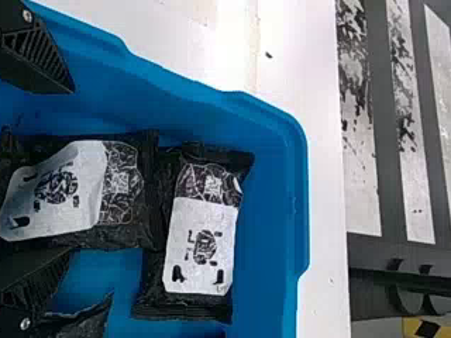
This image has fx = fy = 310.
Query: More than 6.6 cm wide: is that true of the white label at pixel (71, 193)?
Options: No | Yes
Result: No
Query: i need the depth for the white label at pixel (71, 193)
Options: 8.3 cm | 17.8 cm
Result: 17.8 cm
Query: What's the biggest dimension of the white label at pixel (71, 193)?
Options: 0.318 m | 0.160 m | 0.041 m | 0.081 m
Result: 0.081 m
